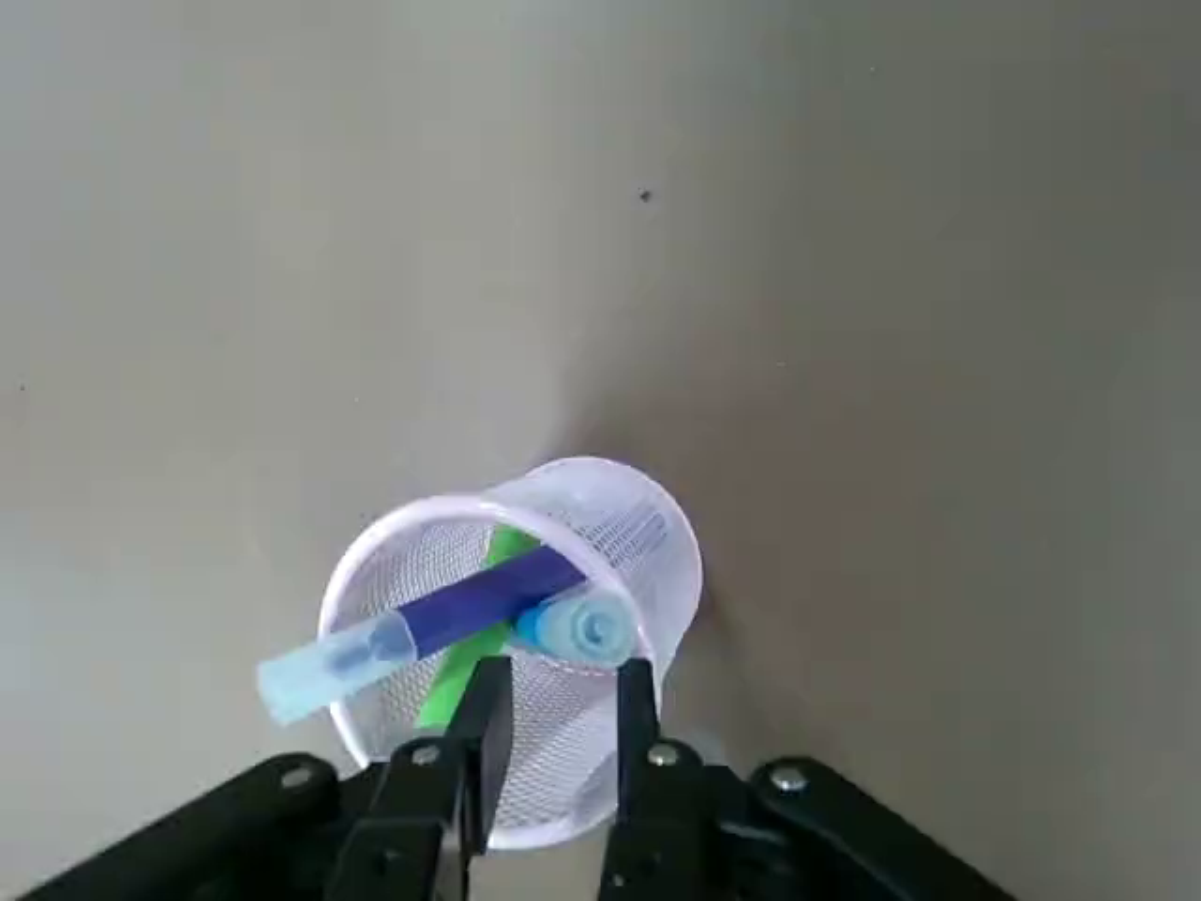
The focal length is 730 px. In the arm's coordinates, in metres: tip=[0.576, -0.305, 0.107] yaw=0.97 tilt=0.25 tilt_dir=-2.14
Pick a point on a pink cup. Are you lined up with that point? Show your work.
Pink cup: at (637, 513)
Going straight down, the gripper lands at: (598, 650)
Gap right in the picture ~ -0.001 m
Gap up in the picture ~ 0.026 m
Picture right, in the arm's axes = (cos(yaw), sin(yaw)) = (cos(0.97), sin(0.97)) = (0.565, 0.825)
Picture up, in the arm's axes = (-sin(yaw), cos(yaw)) = (-0.825, 0.565)
Move = gap right * picture right + gap up * picture up = -0.001 * (0.565, 0.825) + 0.026 * (-0.825, 0.565) = (-0.022, 0.014) m
New position = tip + move = (0.576, -0.305) + (-0.022, 0.014) = (0.554, -0.291) m
Length of the move = sqrt((-0.022)**2 + 0.014**2) = 0.026 m
Lined up (within 0.02 m)? 0.026 >= 0.02, so no
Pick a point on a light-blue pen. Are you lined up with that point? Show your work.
Light-blue pen: at (584, 629)
Going straight down, the gripper lands at: (598, 650)
Gap right in the picture ~ -0.005 m
Gap up in the picture ~ 0.004 m
Picture right, in the arm's axes = (cos(yaw), sin(yaw)) = (cos(0.97), sin(0.97)) = (0.565, 0.825)
Picture up, in the arm's axes = (-sin(yaw), cos(yaw)) = (-0.825, 0.565)
Move = gap right * picture right + gap up * picture up = -0.005 * (0.565, 0.825) + 0.004 * (-0.825, 0.565) = (-0.006, -0.002) m
New position = tip + move = (0.576, -0.305) + (-0.006, -0.002) = (0.570, -0.307) m
Length of the move = sqrt((-0.006)**2 + (-0.002)**2) = 0.006 m
Lined up (within 0.02 m)? 0.006 < 0.02, so yes
